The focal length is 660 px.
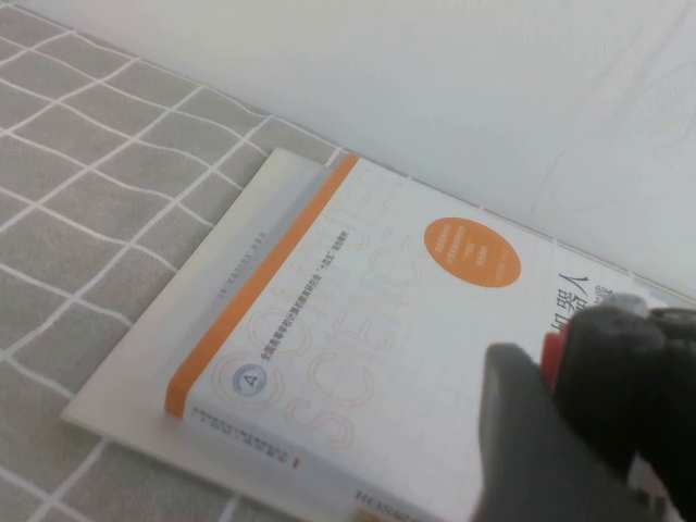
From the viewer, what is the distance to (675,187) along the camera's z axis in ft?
1.24

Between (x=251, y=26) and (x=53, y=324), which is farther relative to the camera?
(x=251, y=26)

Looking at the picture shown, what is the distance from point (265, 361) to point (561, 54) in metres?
0.23

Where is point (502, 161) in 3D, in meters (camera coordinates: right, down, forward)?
(0.099, -0.065, 0.400)

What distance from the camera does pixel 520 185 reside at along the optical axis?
15.97 inches

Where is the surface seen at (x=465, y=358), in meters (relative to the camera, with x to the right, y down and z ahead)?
(0.053, 0.038, 0.278)

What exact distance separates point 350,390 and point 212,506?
0.06 meters

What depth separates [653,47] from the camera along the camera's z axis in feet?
1.11

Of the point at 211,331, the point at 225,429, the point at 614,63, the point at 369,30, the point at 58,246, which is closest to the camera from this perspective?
the point at 225,429

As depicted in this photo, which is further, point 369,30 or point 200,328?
point 369,30

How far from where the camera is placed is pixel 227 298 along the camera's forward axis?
0.945 feet

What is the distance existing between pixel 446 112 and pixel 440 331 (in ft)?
0.54

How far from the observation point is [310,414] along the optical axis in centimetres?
23.6

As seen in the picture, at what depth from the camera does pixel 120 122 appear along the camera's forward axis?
14.71 inches

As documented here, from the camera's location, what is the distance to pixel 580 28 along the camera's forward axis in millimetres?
343

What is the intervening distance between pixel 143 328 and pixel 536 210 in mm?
257

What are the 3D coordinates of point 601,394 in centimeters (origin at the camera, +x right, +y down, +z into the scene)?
(3.8, 1.8, 9.6)

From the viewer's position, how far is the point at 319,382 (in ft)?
0.81

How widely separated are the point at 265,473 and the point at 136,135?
219 mm

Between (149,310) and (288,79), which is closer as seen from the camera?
(149,310)

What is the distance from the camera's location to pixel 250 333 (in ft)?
0.84

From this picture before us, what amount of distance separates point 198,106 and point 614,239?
0.27 metres

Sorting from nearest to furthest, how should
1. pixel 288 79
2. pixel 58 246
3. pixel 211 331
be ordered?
1. pixel 211 331
2. pixel 58 246
3. pixel 288 79
